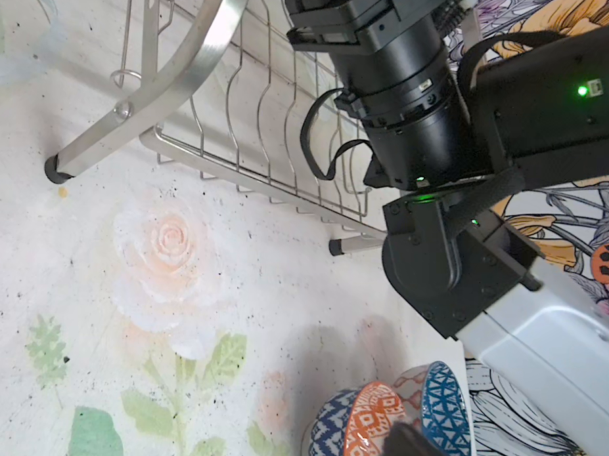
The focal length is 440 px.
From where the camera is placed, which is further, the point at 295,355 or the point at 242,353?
the point at 295,355

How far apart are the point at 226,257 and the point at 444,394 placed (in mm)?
307

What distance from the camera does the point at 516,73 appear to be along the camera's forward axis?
0.272m

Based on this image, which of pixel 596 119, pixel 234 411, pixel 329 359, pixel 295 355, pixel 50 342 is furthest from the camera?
pixel 329 359

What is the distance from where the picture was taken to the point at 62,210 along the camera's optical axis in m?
0.229

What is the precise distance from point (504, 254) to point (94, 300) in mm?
247

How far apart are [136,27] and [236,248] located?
0.176 metres

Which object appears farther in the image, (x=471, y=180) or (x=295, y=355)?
(x=295, y=355)

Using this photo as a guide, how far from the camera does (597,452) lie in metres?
0.301

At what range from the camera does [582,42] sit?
263mm

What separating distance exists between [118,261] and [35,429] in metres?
0.098

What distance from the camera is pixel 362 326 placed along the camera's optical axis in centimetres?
51.0

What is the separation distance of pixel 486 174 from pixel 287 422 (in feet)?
0.738

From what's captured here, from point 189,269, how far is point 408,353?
36.2 centimetres

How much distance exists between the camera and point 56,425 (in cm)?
21.1

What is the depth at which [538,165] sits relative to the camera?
0.937 ft

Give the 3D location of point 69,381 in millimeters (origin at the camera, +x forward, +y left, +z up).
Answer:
(221, 127, -80)

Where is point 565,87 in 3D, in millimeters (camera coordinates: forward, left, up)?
(264, -121, 66)

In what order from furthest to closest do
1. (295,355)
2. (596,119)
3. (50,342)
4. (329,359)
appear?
(329,359), (295,355), (596,119), (50,342)

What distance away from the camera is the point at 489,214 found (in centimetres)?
34.2

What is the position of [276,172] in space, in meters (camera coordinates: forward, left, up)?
(0.421, 0.030, 0.049)

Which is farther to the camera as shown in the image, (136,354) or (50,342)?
(136,354)

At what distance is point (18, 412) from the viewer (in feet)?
0.639
